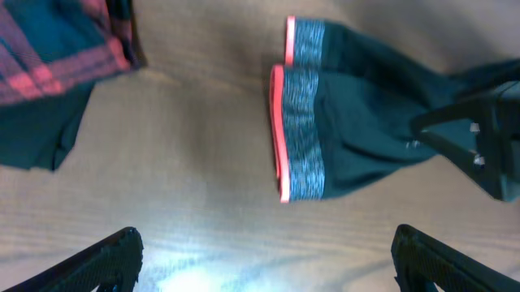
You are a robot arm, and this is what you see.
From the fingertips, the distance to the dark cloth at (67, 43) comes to 23.0 centimetres.
